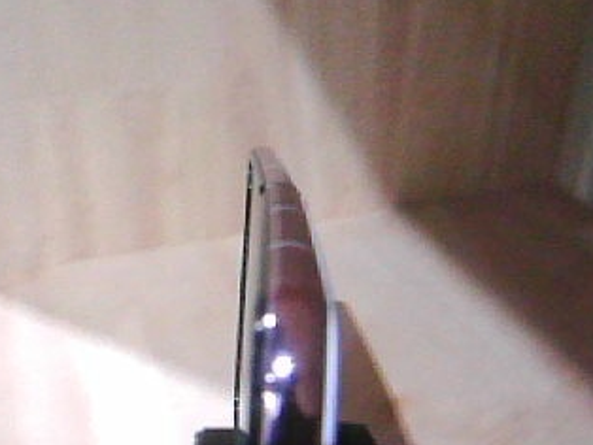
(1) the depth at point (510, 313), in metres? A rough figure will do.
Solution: roughly 0.38 m
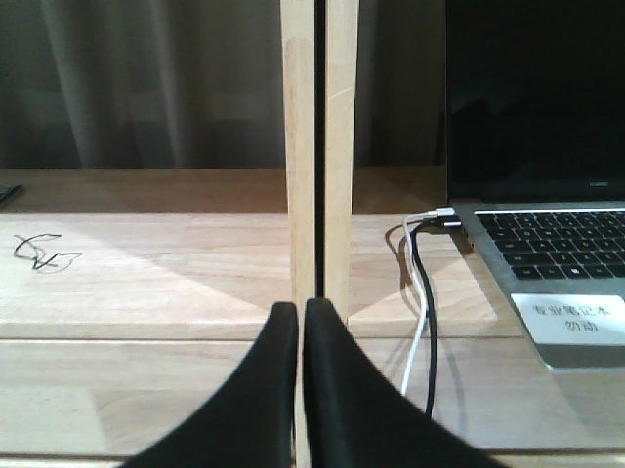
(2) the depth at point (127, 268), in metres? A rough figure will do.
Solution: roughly 0.42 m
